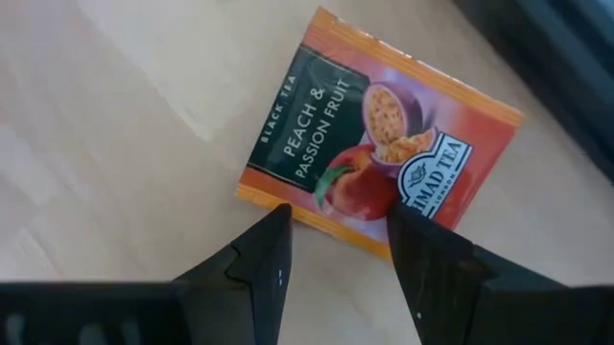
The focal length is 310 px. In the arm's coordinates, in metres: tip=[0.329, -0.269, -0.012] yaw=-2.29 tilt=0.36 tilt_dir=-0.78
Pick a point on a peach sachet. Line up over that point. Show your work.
Peach sachet: pixel (378, 144)
Spot straight below the gripper: (337, 224)
Gap right in the image ≈ 0.010 m
Gap up in the image ≈ 0.027 m
Image right, in the arm's axes = (cos(yaw), sin(yaw)) = (cos(-2.29), sin(-2.29)) = (-0.659, -0.752)
Image up, in the arm's axes = (-sin(yaw), cos(yaw)) = (0.752, -0.659)
Move = gap right * image right + gap up * image up = 0.010 * (-0.659, -0.752) + 0.027 * (0.752, -0.659) = (0.014, -0.025) m
Target = tip + move = (0.329, -0.269) + (0.014, -0.025) = (0.343, -0.294) m
Length of the move = sqrt(0.014^2 + (-0.025)^2) = 0.029 m
Lined up to begin with (within 0.02 m)? 0.029 >= 0.02, so no
